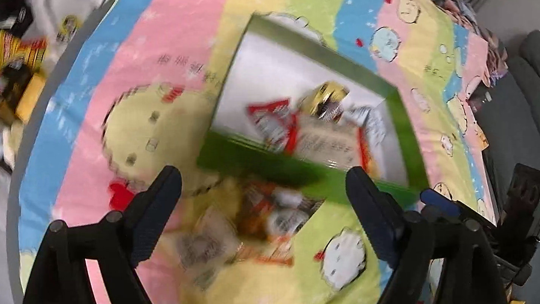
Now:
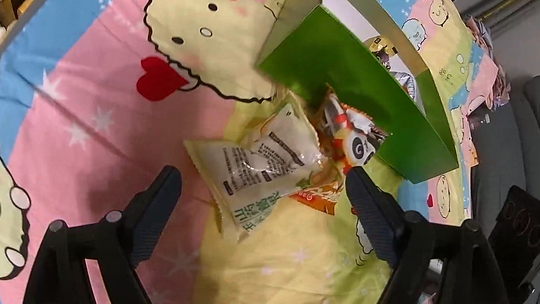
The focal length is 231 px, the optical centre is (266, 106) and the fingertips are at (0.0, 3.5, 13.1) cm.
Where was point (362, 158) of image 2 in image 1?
[290, 230]
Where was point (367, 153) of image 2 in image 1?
[294, 225]
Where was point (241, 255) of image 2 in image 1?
out of view
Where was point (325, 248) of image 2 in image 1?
[290, 293]
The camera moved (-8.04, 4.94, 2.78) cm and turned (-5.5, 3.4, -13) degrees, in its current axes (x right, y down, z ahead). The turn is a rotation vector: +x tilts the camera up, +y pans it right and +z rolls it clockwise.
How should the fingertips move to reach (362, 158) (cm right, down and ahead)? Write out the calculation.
Match in image 1: (290, 230)
Lens distortion: too large to triangulate
Depth ≈ 15.0 cm
Right of the camera ≈ 6.8 cm
Down from the camera ≈ 3.6 cm
From the fingertips = (right, down, depth) - fingertips = (6.8, 3.6, 15.0) - (0.0, 3.5, 13.1) = (6.8, 0.1, 1.9) cm
Would the fingertips close on that exact spot? no
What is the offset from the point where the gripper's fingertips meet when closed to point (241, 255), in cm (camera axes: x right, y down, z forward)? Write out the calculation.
Match in image 1: out of view, so can't triangulate
Depth ≈ 13.0 cm
Right of the camera ≈ -1.7 cm
Down from the camera ≈ 9.9 cm
From the fingertips = (right, down, depth) - fingertips = (-1.7, 9.9, 13.0) - (0.0, 3.5, 13.1) = (-1.7, 6.4, -0.1) cm
Would the fingertips close on that exact spot? no
